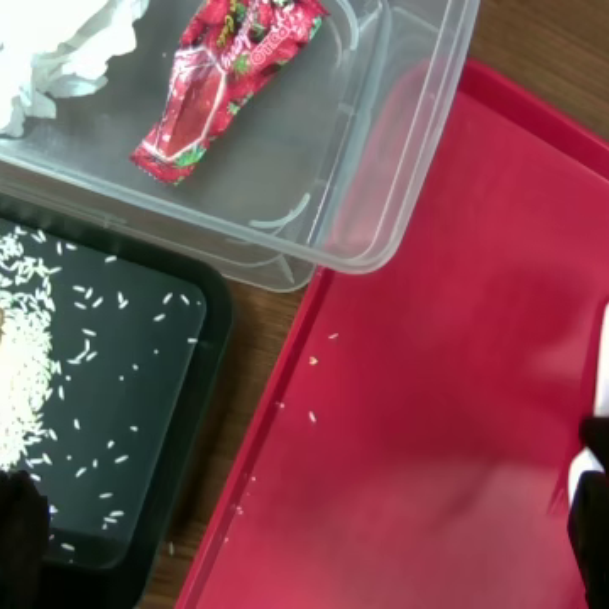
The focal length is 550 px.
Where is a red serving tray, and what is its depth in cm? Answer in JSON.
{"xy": [393, 508], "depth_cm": 33.9}
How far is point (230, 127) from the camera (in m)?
0.304
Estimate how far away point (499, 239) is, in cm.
35.2
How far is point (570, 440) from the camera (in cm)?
37.3
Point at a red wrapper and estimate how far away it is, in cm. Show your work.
Position in the image: (246, 34)
Edge pixels: (181, 41), (247, 100)
Size in pixels = sqrt((247 - 181)**2 + (100 - 41)**2) = 89 px
Physical size ~ 4.3 cm
Depth = focal length * physical size / size in pixels = 550 * 4.3 / 89 = 26.6 cm
